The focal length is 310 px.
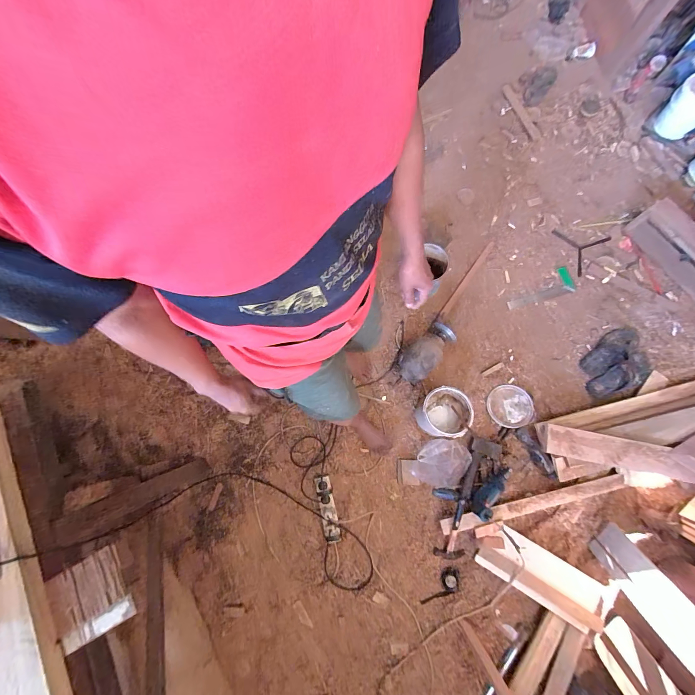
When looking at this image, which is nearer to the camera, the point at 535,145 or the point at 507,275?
the point at 507,275

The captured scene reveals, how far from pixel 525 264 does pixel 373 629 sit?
174.4 cm

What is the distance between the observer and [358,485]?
1.32 m

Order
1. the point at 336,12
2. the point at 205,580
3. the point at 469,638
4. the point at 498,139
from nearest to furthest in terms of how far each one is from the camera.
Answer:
1. the point at 336,12
2. the point at 469,638
3. the point at 205,580
4. the point at 498,139

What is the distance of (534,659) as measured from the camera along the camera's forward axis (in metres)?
1.17

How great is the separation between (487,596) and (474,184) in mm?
1921

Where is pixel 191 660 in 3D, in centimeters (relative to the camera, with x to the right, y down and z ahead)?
(-55.6, 111.5, 112.0)

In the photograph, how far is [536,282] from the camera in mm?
1556

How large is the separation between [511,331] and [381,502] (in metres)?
0.97

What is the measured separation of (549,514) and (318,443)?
98.9 cm

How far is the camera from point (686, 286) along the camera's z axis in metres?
1.49

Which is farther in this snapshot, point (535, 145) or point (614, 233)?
point (535, 145)

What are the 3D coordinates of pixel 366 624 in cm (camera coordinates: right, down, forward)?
(7.3, 109.5, 124.2)

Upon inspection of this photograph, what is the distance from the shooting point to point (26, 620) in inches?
22.03

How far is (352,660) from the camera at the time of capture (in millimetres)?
1231

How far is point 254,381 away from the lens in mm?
541

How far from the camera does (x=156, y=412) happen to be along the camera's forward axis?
1.33 metres

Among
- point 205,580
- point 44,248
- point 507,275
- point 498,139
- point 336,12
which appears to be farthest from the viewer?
point 498,139

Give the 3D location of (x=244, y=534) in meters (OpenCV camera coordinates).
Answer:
(-0.440, 0.799, 1.346)

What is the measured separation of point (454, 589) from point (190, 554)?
1.08m

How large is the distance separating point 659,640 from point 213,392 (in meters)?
1.67

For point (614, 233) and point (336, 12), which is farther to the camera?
point (614, 233)

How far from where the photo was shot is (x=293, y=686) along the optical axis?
124.6 cm
